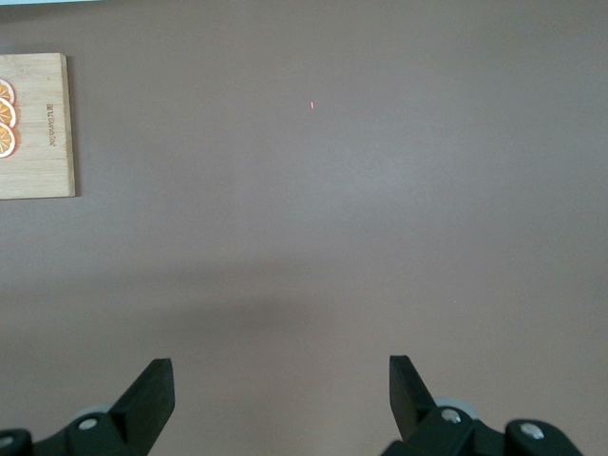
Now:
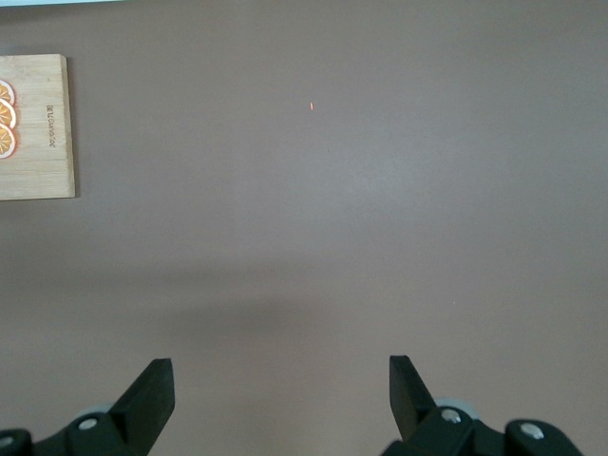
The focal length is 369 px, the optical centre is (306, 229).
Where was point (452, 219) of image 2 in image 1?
[453, 219]
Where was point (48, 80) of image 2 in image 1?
[48, 79]
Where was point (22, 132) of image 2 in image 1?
[22, 131]
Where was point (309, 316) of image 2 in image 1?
[309, 316]
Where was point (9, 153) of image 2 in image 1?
[9, 152]
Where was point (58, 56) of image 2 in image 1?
[58, 55]
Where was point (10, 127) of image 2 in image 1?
[10, 126]
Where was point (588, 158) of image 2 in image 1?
[589, 157]
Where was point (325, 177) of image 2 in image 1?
[325, 176]
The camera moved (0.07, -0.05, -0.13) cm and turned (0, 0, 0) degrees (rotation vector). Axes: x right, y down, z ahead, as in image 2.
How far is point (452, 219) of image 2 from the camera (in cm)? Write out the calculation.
In image 1: (453, 219)
Lens distortion: small
Without the rotation = (453, 219) rotated by (0, 0, 0) degrees = (453, 219)
Disparity in x = 453 - 452 = 1 px, too small to triangulate
Estimated depth ≈ 61.9 cm
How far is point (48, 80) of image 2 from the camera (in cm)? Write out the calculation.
In image 1: (48, 79)
Lens distortion: small
Without the rotation = (48, 79) rotated by (0, 0, 0) degrees = (48, 79)
Disparity in y = 79 - 80 = -1 px, too small to triangulate
Estimated depth ≈ 60.8 cm
